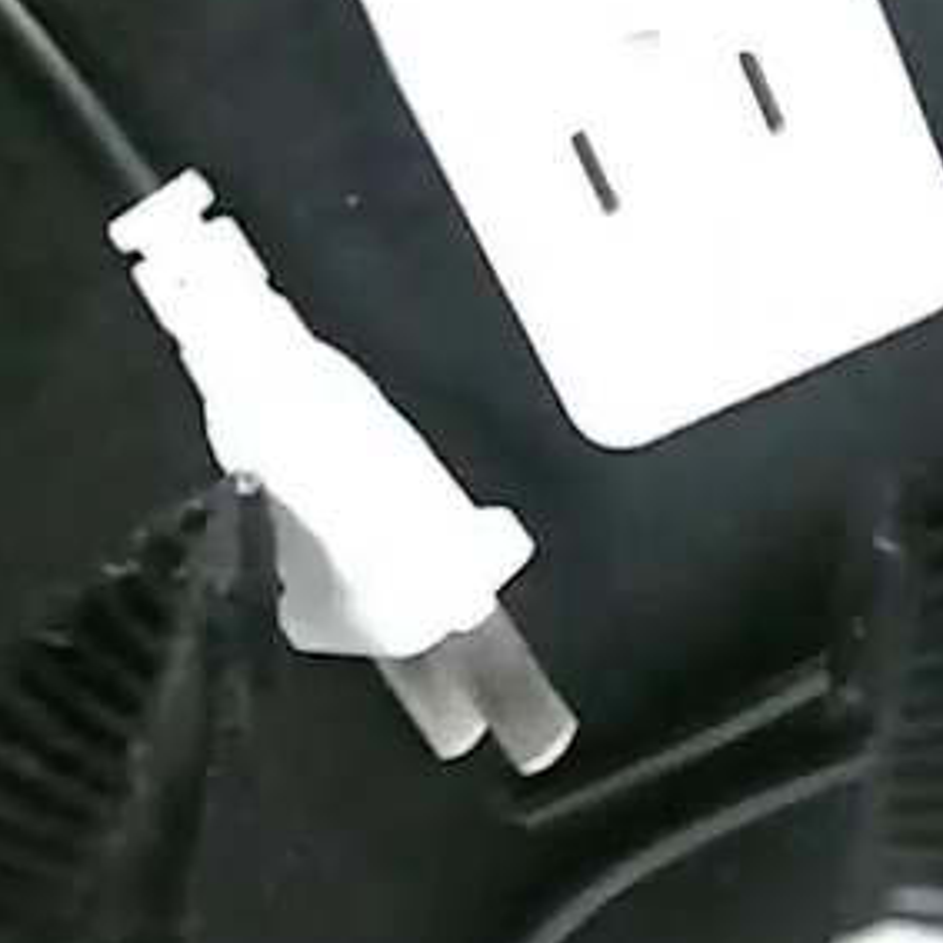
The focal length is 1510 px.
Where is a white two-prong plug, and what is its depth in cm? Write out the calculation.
Pixel: (394, 568)
Edges: (144, 298), (562, 751)
Size in the image = sqrt((562 - 144)^2 + (751 - 298)^2) = 616 px
Physical size: about 5.5 cm
Depth = focal length * physical size / size in the image = 1510 * 5.5 / 616 = 13.5 cm
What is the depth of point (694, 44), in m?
0.11
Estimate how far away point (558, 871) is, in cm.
15.0
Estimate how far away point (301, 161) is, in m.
0.12
